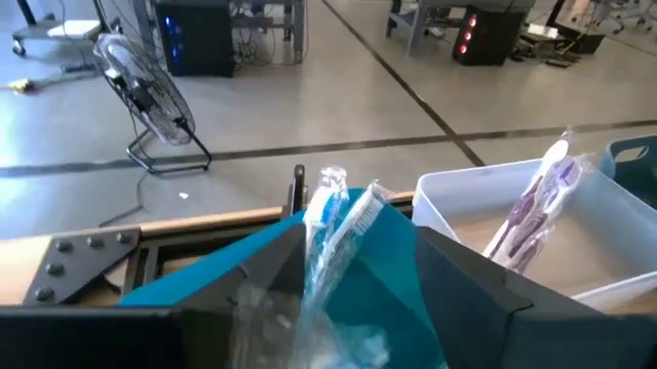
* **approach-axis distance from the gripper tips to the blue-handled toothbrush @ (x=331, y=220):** 100 millimeters
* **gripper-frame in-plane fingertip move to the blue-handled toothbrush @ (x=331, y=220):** Left 10 millimeters, down 39 millimeters
